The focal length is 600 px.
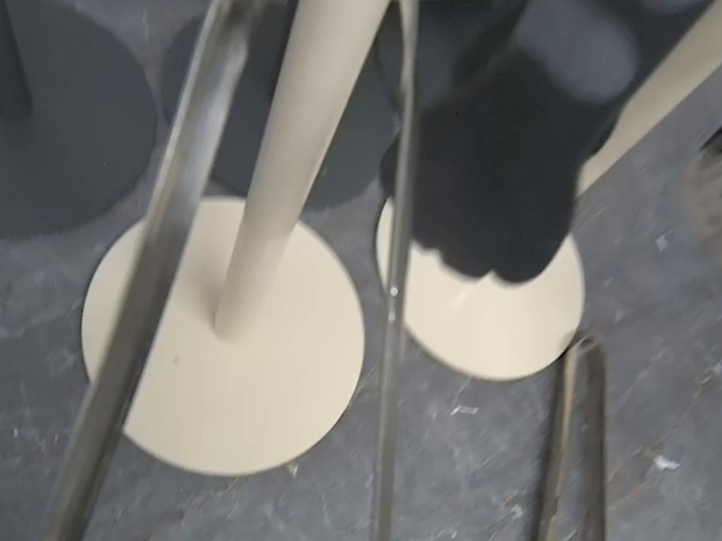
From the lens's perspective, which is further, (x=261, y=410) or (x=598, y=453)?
(x=598, y=453)

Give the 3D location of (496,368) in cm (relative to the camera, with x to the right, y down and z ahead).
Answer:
(7.8, 5.5, 34.3)

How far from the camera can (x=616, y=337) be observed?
1.255ft

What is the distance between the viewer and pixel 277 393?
300 mm

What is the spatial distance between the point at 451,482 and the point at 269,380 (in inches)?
4.29

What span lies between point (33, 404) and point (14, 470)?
28 mm

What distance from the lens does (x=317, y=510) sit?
28.5cm

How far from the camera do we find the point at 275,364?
30.6 cm

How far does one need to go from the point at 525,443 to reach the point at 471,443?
35 millimetres

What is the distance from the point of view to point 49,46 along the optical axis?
1.127 feet

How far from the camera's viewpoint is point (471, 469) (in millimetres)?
317

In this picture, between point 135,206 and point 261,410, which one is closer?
point 261,410

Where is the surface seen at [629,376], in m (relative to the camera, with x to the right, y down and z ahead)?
(0.170, 0.064, 0.373)

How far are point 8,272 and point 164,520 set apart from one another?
13.3 centimetres

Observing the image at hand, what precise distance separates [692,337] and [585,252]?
0.09m

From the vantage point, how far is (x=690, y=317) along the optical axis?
40.8cm

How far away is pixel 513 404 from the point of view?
341mm

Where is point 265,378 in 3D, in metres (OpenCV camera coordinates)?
(-0.048, 0.052, 0.302)

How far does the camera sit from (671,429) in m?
0.37

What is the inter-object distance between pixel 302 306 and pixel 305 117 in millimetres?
166
